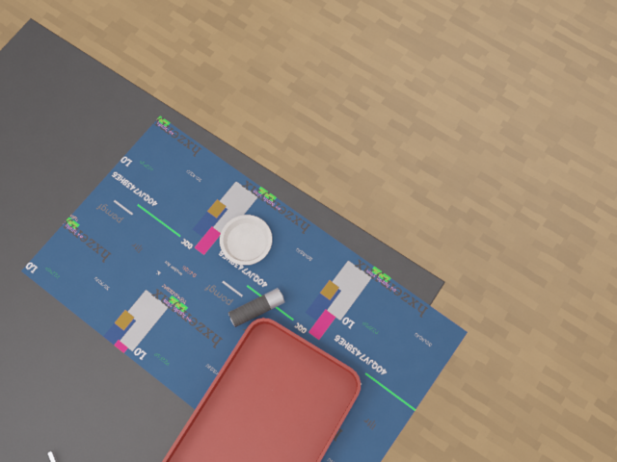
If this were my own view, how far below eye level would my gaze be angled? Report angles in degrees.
73
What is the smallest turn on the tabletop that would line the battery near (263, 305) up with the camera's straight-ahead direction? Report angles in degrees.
63
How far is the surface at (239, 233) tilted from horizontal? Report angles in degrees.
0
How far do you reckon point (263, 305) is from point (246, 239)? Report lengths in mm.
97
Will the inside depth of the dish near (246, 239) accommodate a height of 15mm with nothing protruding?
no
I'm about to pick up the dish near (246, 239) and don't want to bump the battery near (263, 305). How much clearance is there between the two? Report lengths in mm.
42
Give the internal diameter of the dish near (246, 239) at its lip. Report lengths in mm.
59
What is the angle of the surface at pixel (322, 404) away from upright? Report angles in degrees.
90
